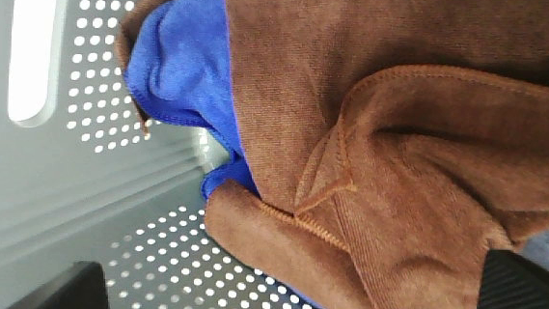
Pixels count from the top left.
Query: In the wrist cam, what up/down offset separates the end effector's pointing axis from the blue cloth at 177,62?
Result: 0.028 metres up.
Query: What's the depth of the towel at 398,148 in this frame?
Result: 0.230 metres.
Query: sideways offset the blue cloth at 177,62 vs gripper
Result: 0.065 metres to the left.
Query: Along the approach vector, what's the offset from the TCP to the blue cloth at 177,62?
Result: 0.192 metres.
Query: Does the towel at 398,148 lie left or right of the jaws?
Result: Right.
